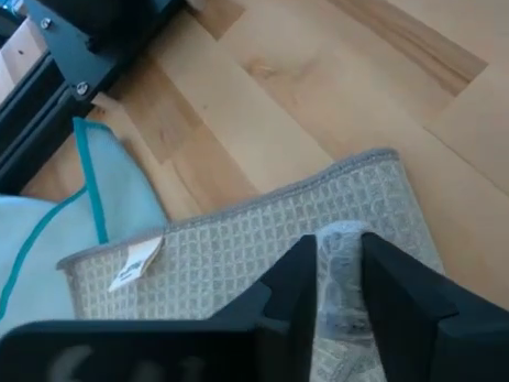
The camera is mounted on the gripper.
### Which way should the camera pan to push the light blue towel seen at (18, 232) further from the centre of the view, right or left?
Right.

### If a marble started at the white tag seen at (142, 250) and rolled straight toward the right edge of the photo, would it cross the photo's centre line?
Yes.

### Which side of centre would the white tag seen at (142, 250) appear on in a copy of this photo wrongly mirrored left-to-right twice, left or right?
Left.

